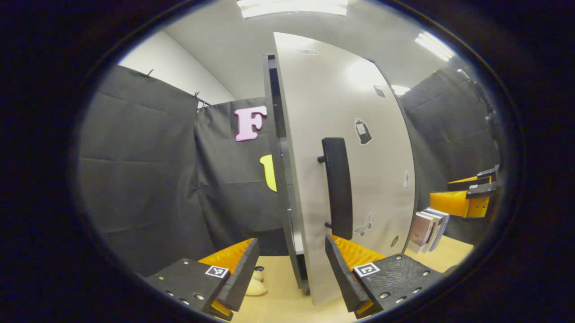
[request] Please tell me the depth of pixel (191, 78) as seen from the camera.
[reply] 134.3cm
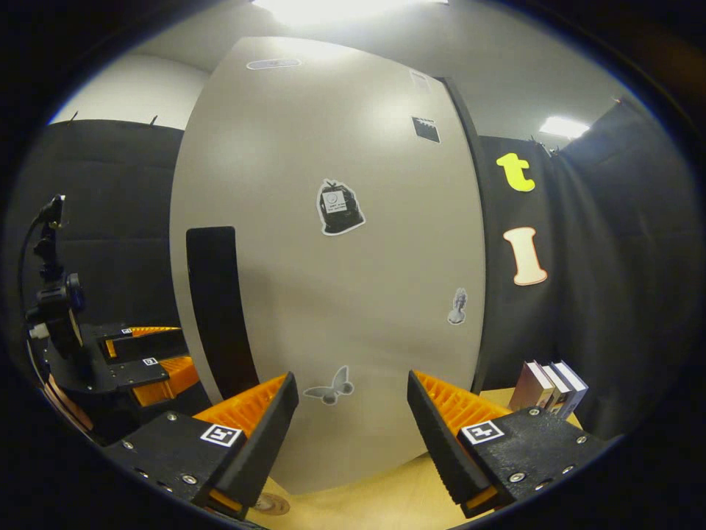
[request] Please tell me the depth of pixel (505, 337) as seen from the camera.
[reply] 74.1cm
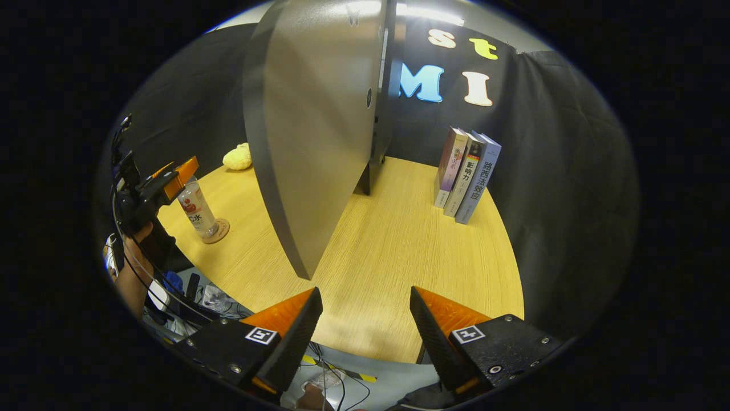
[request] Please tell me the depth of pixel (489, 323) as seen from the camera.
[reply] 6.2cm
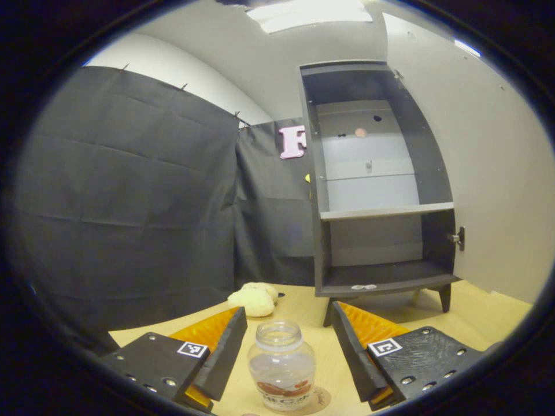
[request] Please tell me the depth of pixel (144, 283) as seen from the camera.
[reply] 63.1cm
